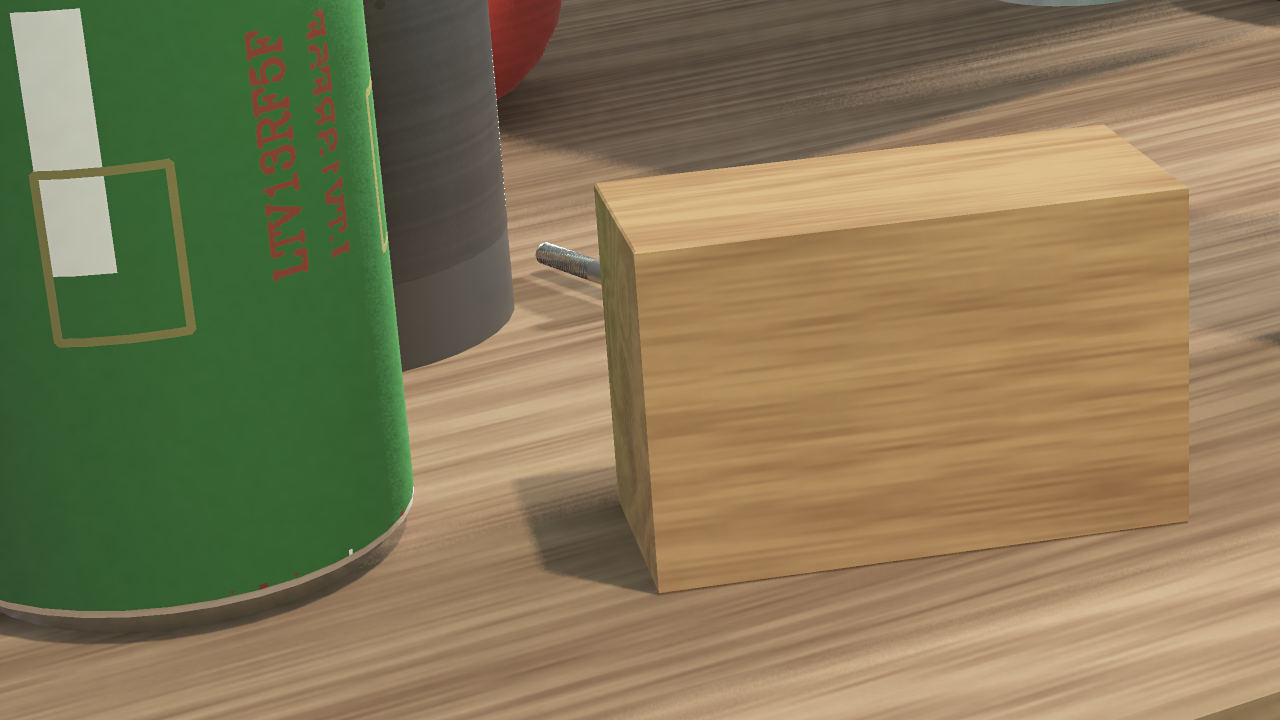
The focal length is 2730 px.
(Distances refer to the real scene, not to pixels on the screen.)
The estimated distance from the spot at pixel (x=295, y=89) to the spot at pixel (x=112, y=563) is 65 mm.
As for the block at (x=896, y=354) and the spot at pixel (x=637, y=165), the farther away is the spot at pixel (x=637, y=165).
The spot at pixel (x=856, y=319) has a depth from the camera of 346 mm.
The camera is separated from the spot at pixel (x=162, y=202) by 332 mm.
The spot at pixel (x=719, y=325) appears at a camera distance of 343 mm.
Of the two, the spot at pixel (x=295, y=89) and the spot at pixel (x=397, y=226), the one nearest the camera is the spot at pixel (x=295, y=89).
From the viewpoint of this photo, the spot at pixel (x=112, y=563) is 347 mm away.
